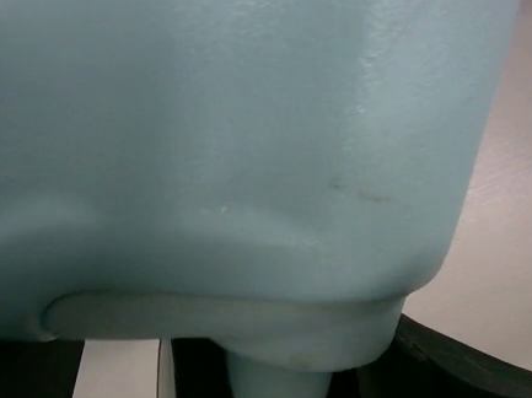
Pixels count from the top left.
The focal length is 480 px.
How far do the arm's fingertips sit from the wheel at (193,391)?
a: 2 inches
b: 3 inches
a
